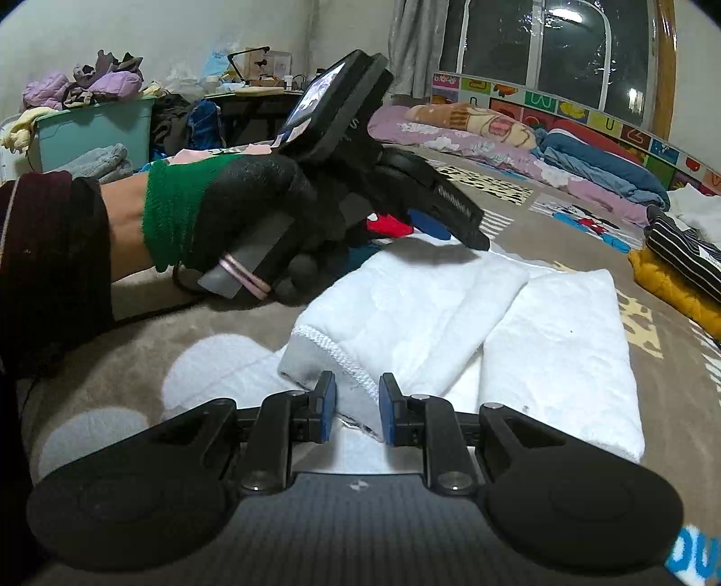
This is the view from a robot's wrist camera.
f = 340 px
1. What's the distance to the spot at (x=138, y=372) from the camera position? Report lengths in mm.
152
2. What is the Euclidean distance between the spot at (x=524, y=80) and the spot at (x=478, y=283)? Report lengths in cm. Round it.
174
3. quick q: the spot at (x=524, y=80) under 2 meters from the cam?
yes
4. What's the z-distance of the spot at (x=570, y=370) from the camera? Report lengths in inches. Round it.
5
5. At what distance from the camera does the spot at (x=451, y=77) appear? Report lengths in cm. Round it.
143
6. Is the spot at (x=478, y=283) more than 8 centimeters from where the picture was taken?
yes
